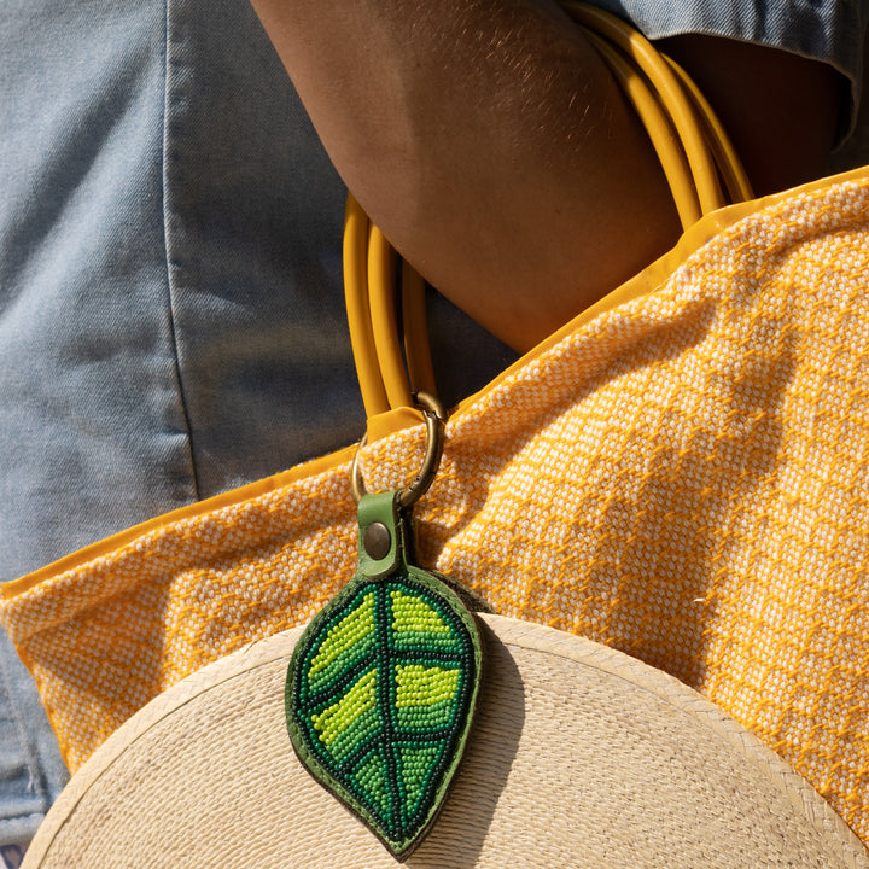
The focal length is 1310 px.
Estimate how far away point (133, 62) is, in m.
0.481
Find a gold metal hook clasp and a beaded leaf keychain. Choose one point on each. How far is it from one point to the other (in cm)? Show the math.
Gold metal hook clasp: pixel (427, 461), depth ≈ 44.4 cm
Beaded leaf keychain: pixel (388, 675), depth ≈ 43.2 cm
Gap across the image ≈ 7.1 cm
Depth gap = 44.4 − 43.2 = 1.2 cm
Straight-line distance = √(gap across the image² + depth gap²) = √(7.1² + 1.2²) = 7.2 cm
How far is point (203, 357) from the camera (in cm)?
48.1
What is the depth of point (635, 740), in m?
0.414
